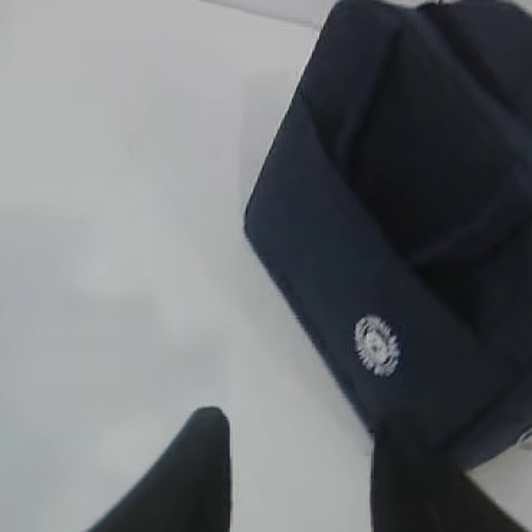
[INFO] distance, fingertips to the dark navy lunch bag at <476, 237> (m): 0.212
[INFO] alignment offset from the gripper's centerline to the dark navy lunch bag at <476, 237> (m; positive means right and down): (0.078, 0.022)
